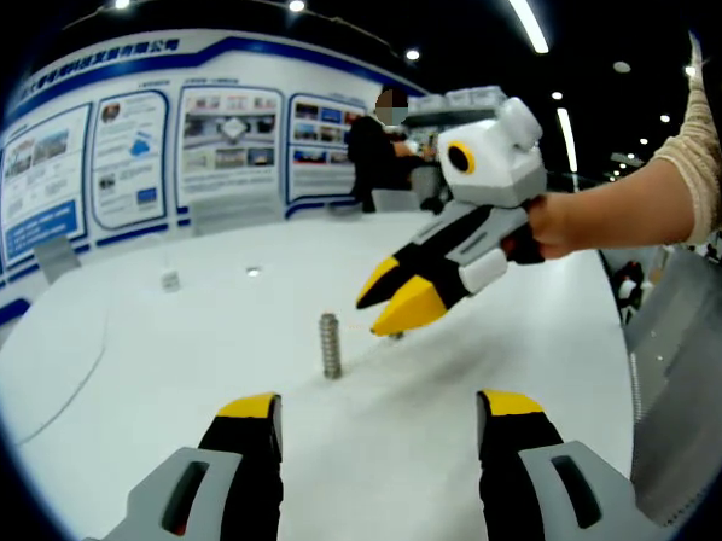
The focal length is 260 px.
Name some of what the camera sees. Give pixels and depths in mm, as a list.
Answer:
- spring (331, 343): 195 mm

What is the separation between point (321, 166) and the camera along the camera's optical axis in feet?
7.779

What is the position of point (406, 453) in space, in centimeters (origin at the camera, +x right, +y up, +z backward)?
(2.7, -11.7, -13.2)

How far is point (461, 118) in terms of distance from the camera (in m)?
2.229

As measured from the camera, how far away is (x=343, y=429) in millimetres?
153

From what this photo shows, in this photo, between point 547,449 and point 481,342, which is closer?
point 547,449

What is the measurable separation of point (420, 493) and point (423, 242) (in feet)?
0.596

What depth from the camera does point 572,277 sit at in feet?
1.482

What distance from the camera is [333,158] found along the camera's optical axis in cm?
243.4

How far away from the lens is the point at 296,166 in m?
2.206

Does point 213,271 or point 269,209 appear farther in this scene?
point 269,209

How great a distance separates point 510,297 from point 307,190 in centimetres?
228.2

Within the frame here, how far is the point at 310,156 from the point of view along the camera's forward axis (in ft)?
7.437

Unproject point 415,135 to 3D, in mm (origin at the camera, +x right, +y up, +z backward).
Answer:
(645, 1638, -2753)

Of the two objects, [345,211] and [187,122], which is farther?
[187,122]

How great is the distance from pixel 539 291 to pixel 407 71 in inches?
142.71

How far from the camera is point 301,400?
0.178 metres

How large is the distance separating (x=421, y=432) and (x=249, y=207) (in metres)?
1.068
